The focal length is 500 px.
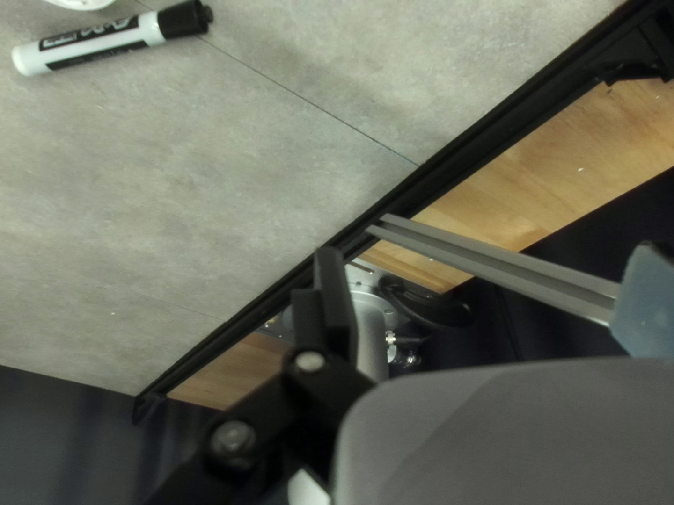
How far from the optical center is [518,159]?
0.378 meters

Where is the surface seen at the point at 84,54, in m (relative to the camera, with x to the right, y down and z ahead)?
(-0.141, -0.111, 0.273)

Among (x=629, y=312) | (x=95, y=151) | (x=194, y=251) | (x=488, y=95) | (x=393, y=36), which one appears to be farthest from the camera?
(x=194, y=251)

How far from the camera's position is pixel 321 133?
1.141 feet

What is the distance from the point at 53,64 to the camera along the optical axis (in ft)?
0.916

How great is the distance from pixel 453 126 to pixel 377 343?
0.823 feet

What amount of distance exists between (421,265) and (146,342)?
0.359 metres

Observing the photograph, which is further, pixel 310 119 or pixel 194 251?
pixel 194 251

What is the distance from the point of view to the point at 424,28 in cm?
28.5

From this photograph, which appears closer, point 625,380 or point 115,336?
point 625,380

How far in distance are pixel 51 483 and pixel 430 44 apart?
0.757 metres

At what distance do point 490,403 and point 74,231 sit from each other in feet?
1.466

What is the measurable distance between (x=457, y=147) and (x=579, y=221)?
0.551ft

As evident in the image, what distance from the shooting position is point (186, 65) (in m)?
0.303

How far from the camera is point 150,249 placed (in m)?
0.460

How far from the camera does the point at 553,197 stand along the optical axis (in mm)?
417

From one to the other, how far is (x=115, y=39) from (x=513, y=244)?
0.362 meters

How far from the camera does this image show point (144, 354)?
65.7 cm

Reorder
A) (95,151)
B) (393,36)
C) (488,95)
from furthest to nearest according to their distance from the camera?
(95,151), (488,95), (393,36)

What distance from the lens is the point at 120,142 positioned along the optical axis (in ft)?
1.159

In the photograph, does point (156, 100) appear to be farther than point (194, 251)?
No

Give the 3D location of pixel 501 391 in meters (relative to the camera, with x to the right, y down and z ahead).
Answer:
(0.025, 0.021, 0.080)

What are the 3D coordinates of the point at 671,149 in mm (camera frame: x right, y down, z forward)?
(233, -72, 372)
